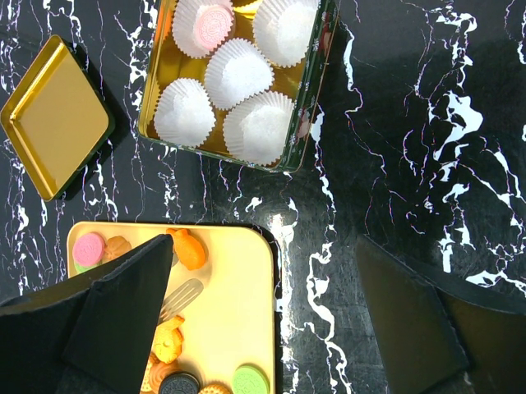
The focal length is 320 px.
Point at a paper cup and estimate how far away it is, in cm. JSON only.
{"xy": [256, 125], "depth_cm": 32.3}
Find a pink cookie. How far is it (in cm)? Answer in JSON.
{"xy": [88, 248], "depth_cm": 42.6}
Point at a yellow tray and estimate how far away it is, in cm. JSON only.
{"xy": [227, 330], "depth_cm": 36.2}
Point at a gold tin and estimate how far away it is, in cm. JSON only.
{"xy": [55, 119], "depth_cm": 46.4}
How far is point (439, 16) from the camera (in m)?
0.27
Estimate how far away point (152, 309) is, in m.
0.12
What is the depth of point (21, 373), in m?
0.06
